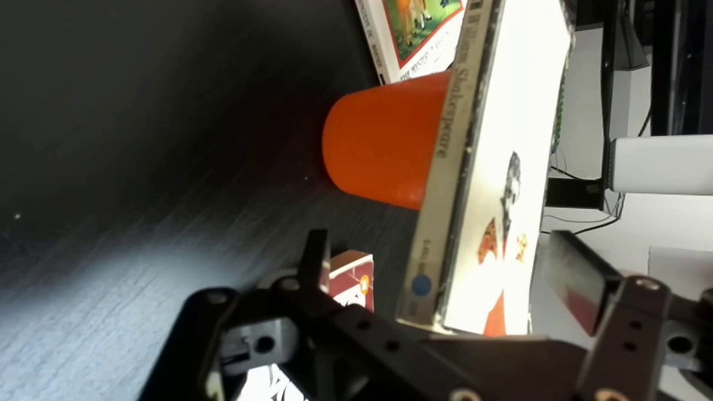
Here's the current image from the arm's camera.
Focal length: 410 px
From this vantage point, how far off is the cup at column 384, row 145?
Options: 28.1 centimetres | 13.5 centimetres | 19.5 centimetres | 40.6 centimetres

19.5 centimetres

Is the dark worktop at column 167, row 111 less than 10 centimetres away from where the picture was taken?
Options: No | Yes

No

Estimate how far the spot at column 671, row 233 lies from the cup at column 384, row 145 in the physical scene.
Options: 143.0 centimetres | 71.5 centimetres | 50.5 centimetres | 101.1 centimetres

101.1 centimetres

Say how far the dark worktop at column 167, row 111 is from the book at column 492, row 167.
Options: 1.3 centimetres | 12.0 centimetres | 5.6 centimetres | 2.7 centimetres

12.0 centimetres

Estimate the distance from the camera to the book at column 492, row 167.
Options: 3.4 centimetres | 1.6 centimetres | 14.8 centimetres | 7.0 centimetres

14.8 centimetres

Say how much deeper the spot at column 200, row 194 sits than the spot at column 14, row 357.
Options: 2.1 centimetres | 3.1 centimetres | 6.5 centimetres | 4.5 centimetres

4.5 centimetres

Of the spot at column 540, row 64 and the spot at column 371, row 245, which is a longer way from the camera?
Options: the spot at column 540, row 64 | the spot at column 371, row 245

the spot at column 371, row 245

